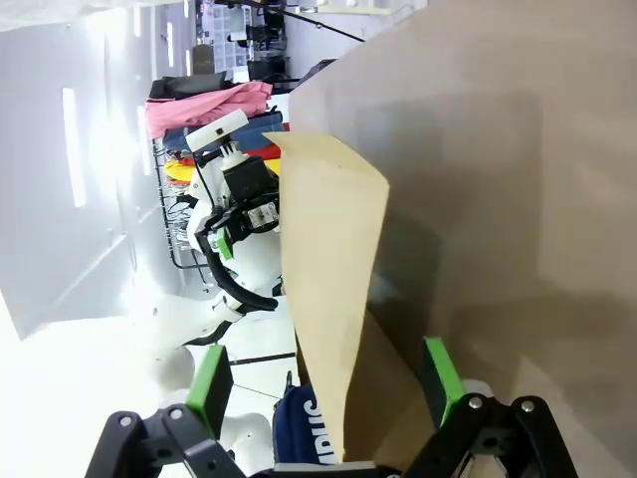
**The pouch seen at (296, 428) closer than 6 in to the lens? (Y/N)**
N

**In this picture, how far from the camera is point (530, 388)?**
Around 139 mm.

